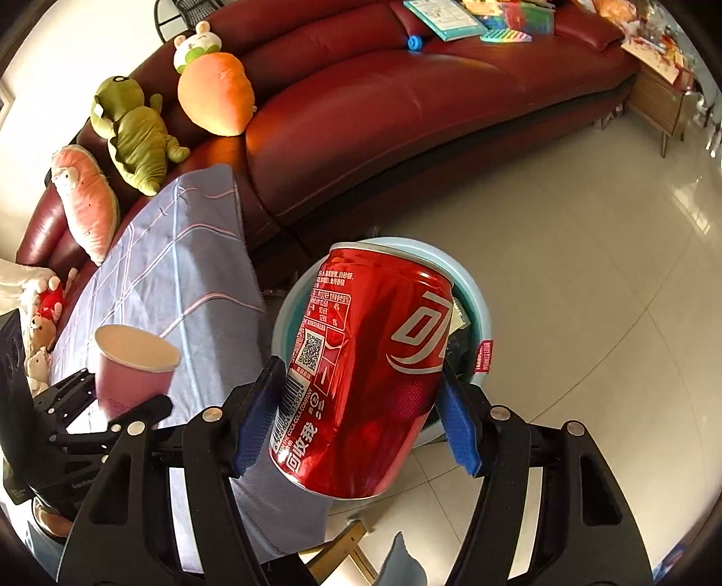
- Is the dented red cola can small enough across to fit a 3 cm opening?
- no
- I'd like the distance from the camera to the cup. Answer in centimetres. No need to be exact. Tell me briefly.
- Roughly 12 cm from the viewpoint.
